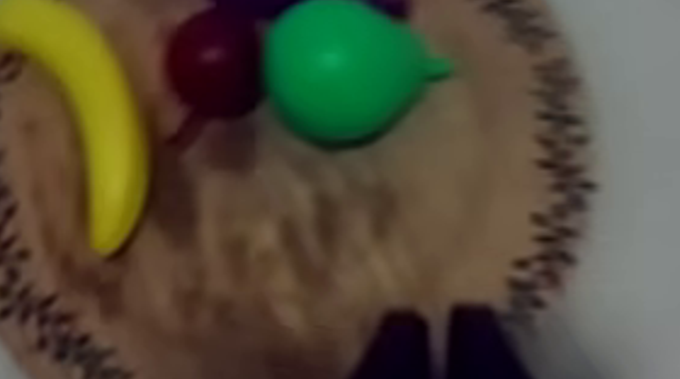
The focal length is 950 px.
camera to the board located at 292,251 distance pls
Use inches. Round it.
approx. 16 inches
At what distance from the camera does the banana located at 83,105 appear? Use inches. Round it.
approx. 16 inches
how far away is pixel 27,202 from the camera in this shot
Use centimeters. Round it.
approx. 42 centimeters
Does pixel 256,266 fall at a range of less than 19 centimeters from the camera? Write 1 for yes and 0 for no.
0
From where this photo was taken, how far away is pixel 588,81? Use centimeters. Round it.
approx. 44 centimeters
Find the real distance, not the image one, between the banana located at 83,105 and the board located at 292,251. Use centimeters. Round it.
approx. 11 centimeters
